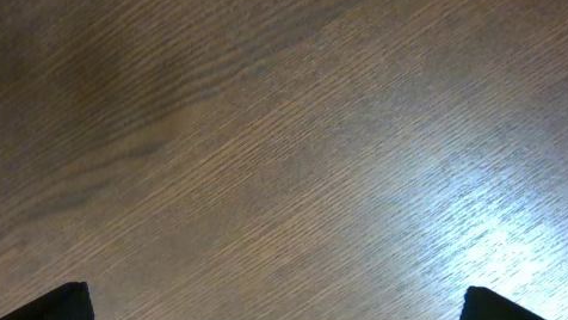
**Question:** Report the point-to-point distance between the point at (117, 108) and the point at (43, 94). Use centimeters.
**Answer:** 4.1 cm

**Question:** Depth reading at the point at (43, 94) in centimeters?
**Answer:** 20.6 cm

**Question:** Compute the depth of the point at (427, 229) in camera coordinates. Use centimeters.
**Answer:** 22.9 cm

**Question:** If I drew a straight line from the point at (556, 28) to the point at (328, 231), how long would it be in centimeters?
**Answer:** 16.8 cm

**Question:** What depth does the camera see the point at (556, 28) at in centimeters?
**Answer:** 21.5 cm

**Question:** What depth would a depth sensor at the camera report for the point at (260, 50) in centimeters?
**Answer:** 20.8 cm

**Question:** Are the camera and the point at (328, 231) separated by more than 40 cm? Yes or no?
**Answer:** No

